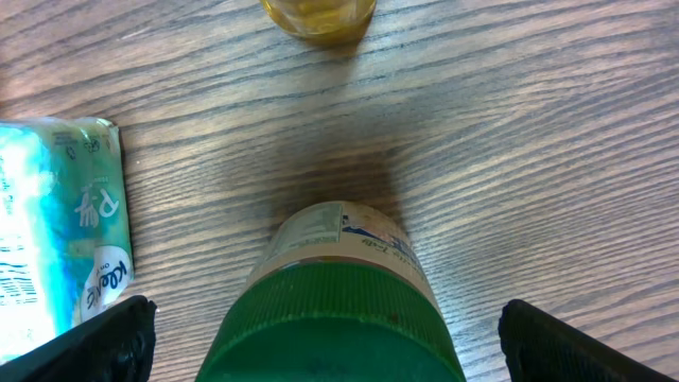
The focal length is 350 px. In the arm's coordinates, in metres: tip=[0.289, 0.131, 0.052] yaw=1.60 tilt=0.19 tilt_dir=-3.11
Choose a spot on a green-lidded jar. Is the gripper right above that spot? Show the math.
Green-lidded jar: at (333, 318)
Going straight down, the gripper lands at: (337, 235)
Error right in the image ~ -0.001 m
Error up in the image ~ 0.015 m (measured in the arm's xy plane; from this camera angle, the point appears below the landing spot)
Image right, in the arm's axes = (cos(yaw), sin(yaw)) = (cos(1.60), sin(1.60)) = (-0.029, 1.000)
Image up, in the arm's axes = (-sin(yaw), cos(yaw)) = (-1.000, -0.029)
Move = error right * image right + error up * image up = -0.001 * (-0.029, 1.000) + 0.015 * (-1.000, -0.029) = (-0.015, -0.001) m
Goal = tip + move = (0.289, 0.131) + (-0.015, -0.001) = (0.274, 0.130) m
Length of the move = sqrt((-0.015)**2 + (-0.001)**2) = 0.015 m
Lined up (within 0.02 m)? 0.015 < 0.02, so yes
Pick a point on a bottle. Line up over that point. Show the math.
Bottle: at (329, 21)
Going straight down, the gripper lands at: (337, 235)
Error right in the image ~ -0.003 m
Error up in the image ~ 0.083 m
Image right, in the arm's axes = (cos(yaw), sin(yaw)) = (cos(1.60), sin(1.60)) = (-0.029, 1.000)
Image up, in the arm's axes = (-sin(yaw), cos(yaw)) = (-1.000, -0.029)
Move = error right * image right + error up * image up = -0.003 * (-0.029, 1.000) + 0.083 * (-1.000, -0.029) = (-0.083, -0.005) m
Goal = tip + move = (0.289, 0.131) + (-0.083, -0.005) = (0.206, 0.126) m
Length of the move = sqrt((-0.083)**2 + (-0.005)**2) = 0.083 m
Lined up already (within 0.02 m)? 0.083 >= 0.02, so no
